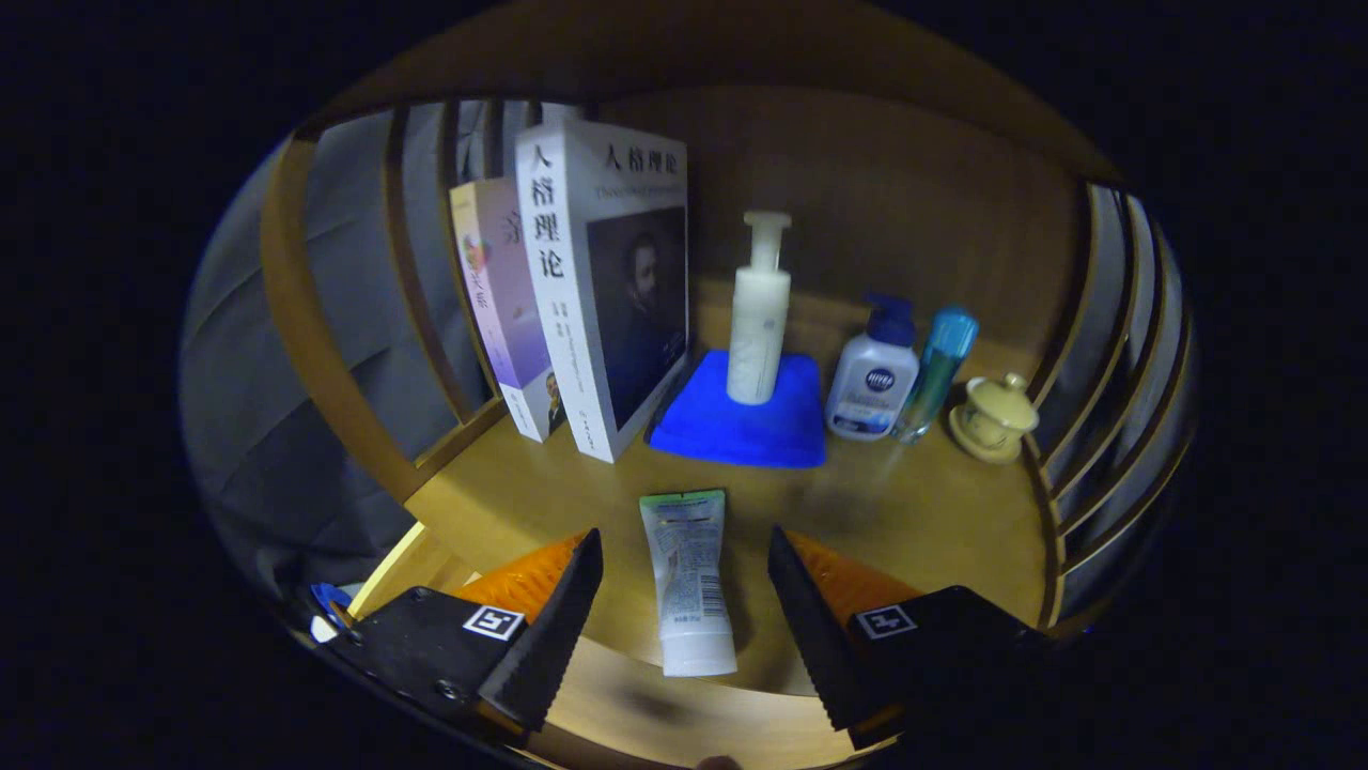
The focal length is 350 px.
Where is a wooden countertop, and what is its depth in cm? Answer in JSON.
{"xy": [919, 513], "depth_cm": 20.4}
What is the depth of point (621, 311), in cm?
21.8
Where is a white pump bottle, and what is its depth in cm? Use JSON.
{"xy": [759, 311], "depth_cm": 24.0}
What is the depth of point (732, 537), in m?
0.205
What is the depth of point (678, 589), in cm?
15.2
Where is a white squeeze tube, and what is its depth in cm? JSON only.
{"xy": [687, 582], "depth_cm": 15.6}
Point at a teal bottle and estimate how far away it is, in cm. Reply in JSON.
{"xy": [935, 370], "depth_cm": 21.4}
